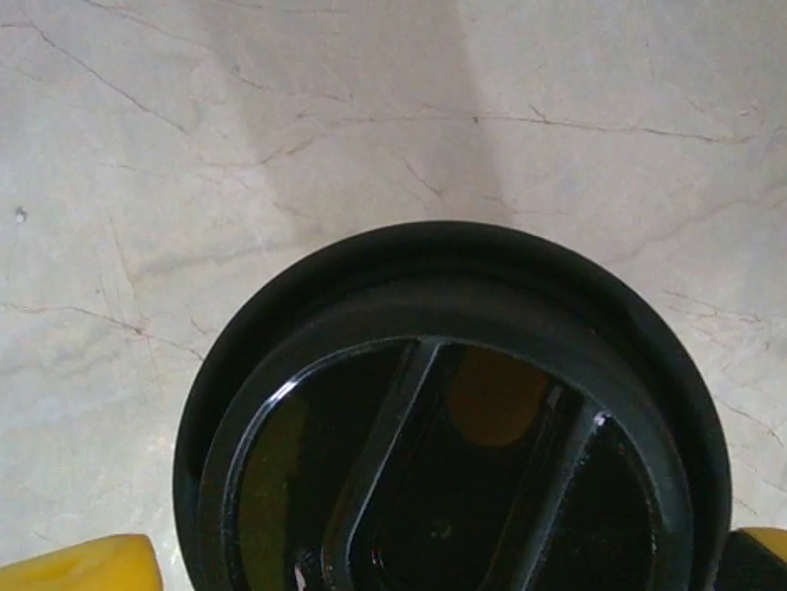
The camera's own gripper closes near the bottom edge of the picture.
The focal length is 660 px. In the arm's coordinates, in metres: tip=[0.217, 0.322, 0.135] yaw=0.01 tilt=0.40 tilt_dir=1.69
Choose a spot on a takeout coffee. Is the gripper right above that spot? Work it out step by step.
Takeout coffee: at (454, 503)
Going straight down, the gripper lands at: (441, 556)
Gap right in the image ~ 0.002 m
Gap up in the image ~ 0.008 m
Image right, in the arm's axes = (cos(yaw), sin(yaw)) = (cos(0.01), sin(0.01)) = (1.000, 0.010)
Image up, in the arm's axes = (-sin(yaw), cos(yaw)) = (-0.010, 1.000)
Move = gap right * image right + gap up * image up = 0.002 * (1.000, 0.010) + 0.008 * (-0.010, 1.000) = (0.002, 0.008) m
Goal = tip + move = (0.217, 0.322) + (0.002, 0.008) = (0.219, 0.330) m
Distance to move = sqrt(0.002**2 + 0.008**2) = 0.008 m
Lined up (within 0.02 m)? 0.008 < 0.02, so yes
